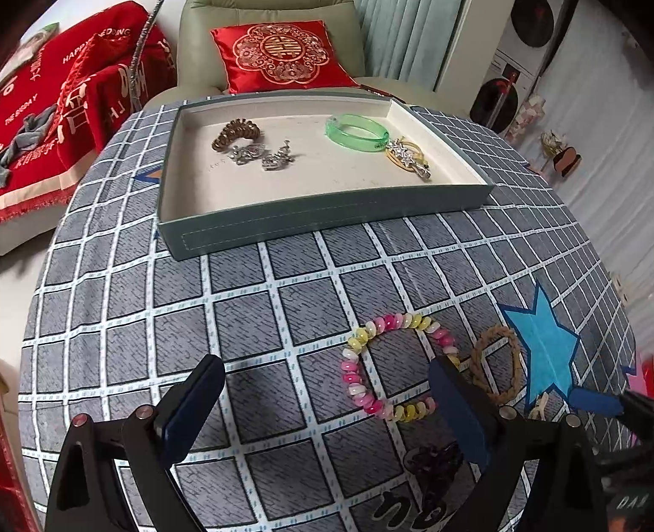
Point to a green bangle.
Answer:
(357, 133)

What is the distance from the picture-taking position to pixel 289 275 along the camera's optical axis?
0.524 feet

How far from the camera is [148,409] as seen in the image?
6.2 cm

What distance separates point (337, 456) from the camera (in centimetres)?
10.2

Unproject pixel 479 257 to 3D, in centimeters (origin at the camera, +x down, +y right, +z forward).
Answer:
(-1.0, 13.3, 20.0)

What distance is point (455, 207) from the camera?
0.736 ft

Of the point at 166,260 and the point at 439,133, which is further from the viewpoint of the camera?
the point at 439,133

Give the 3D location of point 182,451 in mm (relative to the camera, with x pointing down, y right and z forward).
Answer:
(60, -48, 60)

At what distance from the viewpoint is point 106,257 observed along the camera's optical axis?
14.5 cm

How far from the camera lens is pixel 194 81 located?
27.25 inches

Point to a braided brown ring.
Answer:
(495,360)

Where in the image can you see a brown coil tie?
(236, 133)

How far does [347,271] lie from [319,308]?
0.107 ft

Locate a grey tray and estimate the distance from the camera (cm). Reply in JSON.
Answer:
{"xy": [323, 216], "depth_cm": 17.2}

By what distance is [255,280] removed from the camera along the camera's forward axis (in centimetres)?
15.4

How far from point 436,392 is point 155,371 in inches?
5.56

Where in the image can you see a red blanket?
(90,131)

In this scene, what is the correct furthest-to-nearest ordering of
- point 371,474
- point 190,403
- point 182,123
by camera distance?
point 182,123 → point 371,474 → point 190,403

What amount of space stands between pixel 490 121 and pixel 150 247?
1654mm

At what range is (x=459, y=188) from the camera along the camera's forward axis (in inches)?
7.79

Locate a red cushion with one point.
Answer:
(277, 54)

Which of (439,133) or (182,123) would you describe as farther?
(439,133)

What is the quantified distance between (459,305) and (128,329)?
0.219 metres
